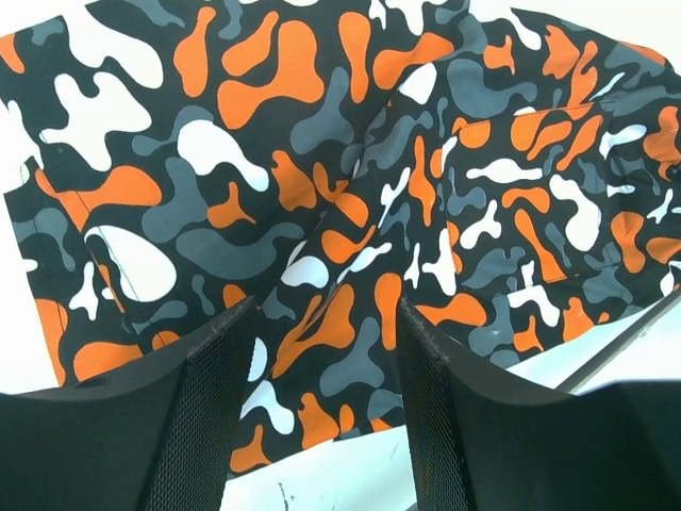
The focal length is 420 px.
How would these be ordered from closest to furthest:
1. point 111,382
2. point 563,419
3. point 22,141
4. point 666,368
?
point 563,419 < point 111,382 < point 22,141 < point 666,368

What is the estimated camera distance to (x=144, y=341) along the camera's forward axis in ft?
0.763

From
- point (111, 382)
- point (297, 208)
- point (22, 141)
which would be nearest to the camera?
point (111, 382)

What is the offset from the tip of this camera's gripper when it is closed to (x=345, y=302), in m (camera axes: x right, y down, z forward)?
(0.009, 0.011, 0.118)

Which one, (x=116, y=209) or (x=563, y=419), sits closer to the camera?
(x=563, y=419)

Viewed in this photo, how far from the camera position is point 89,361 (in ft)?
0.720

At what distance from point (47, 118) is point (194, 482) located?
0.645ft

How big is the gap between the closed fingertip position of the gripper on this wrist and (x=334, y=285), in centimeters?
7.9

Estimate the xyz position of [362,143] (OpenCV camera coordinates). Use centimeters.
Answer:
(1.4, -7.7, 27.6)

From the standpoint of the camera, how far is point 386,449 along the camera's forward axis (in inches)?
12.63

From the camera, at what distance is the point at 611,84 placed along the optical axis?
0.288 meters

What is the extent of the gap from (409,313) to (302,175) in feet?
0.523

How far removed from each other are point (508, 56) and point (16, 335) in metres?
0.328

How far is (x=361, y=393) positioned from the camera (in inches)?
10.85

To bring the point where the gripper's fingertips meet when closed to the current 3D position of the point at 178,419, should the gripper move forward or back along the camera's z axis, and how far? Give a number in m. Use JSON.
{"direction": "back", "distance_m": 0.073}

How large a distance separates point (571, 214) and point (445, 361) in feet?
0.965

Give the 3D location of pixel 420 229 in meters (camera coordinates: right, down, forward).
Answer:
(0.056, -0.021, 0.291)

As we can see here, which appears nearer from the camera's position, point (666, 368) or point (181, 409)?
point (181, 409)

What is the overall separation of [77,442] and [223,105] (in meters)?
0.212

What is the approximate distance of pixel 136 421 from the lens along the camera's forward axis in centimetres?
6.1

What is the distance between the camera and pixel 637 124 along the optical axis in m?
0.308

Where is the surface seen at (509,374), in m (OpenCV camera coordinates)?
(0.034, 0.023, 0.084)

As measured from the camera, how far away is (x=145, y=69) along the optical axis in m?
0.211

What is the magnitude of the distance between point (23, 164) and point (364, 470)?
0.292 meters

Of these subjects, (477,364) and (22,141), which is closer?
(477,364)

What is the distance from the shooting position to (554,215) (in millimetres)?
326

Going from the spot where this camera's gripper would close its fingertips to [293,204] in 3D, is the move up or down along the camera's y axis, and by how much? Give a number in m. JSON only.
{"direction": "up", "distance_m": 0.051}
